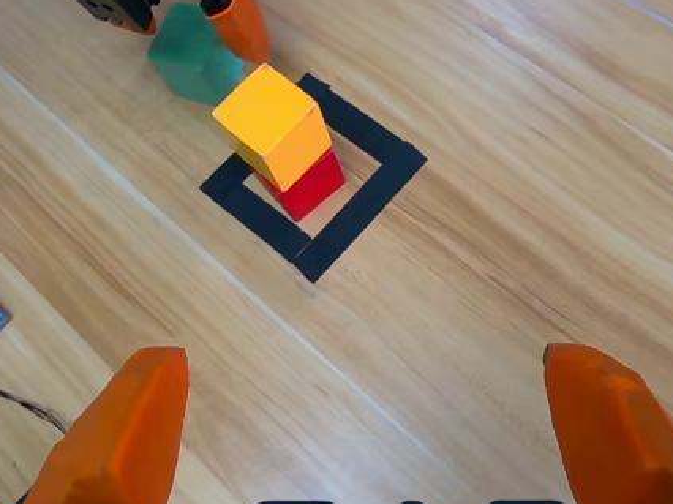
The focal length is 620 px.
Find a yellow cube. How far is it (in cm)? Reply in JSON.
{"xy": [274, 122], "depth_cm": 30.1}
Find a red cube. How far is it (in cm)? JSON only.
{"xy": [323, 177], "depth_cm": 35.3}
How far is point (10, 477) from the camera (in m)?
0.369
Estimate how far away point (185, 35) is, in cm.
37.1
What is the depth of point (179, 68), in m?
0.371
